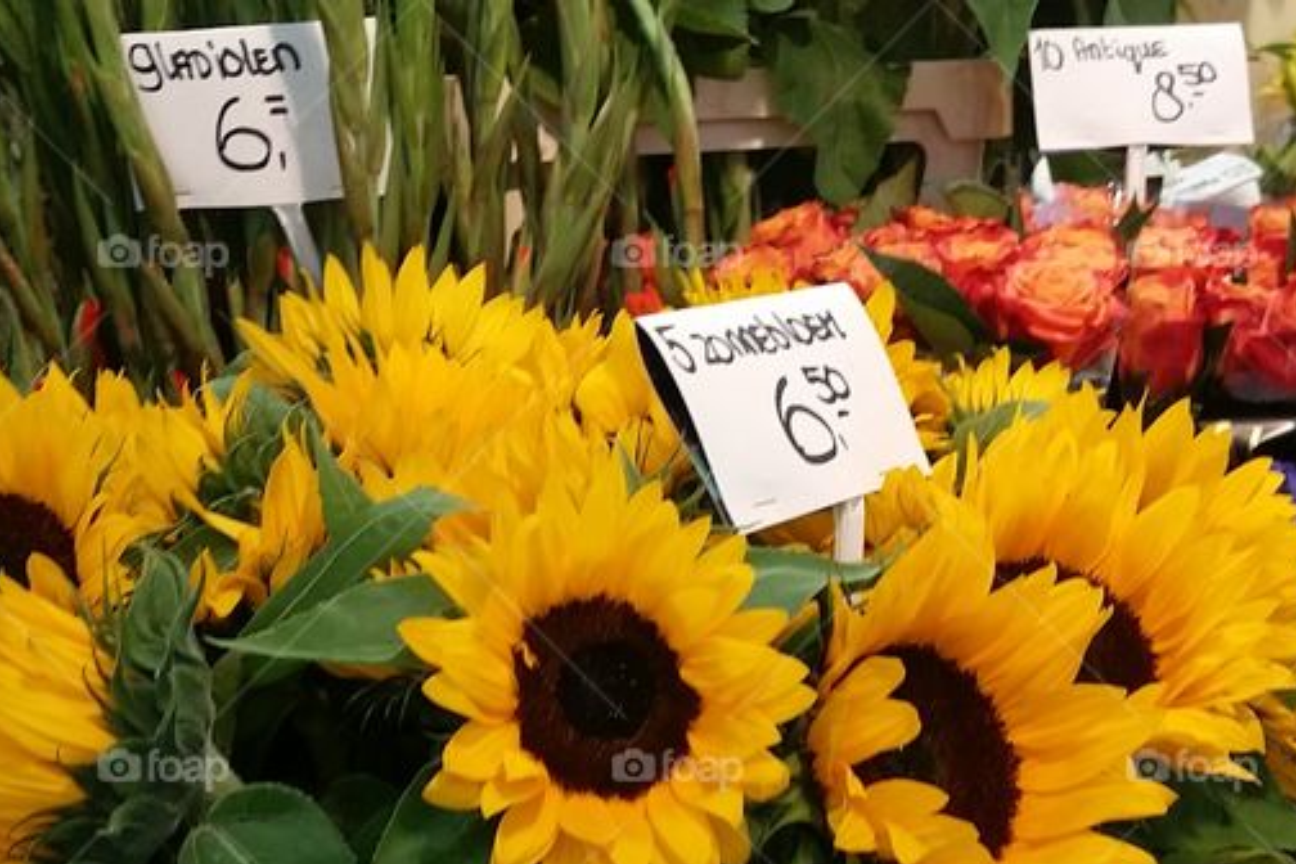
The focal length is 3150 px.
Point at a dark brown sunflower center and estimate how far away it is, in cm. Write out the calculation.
Pixel: (955, 744)
Edge pixels: (906, 646), (1004, 847)
Size in the image = sqrt((1004 - 906)**2 + (847 - 646)**2) = 224 px
Real size ~ 7.5 cm
Distance = focal length * real size / size in the image = 3150 * 7.5 / 224 = 105.5 cm
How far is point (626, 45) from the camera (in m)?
1.444
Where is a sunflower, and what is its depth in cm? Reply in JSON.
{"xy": [608, 695], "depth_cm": 101.0}
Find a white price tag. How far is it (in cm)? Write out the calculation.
Pixel: (783, 399)
Edge pixels: (636, 322), (924, 466)
Size in the image = sqrt((924 - 636)**2 + (466 - 322)**2) = 322 px
Real size ~ 11.3 cm
Distance = focal length * real size / size in the image = 3150 * 11.3 / 322 = 110.5 cm
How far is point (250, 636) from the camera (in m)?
1.005
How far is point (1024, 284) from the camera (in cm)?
153.5
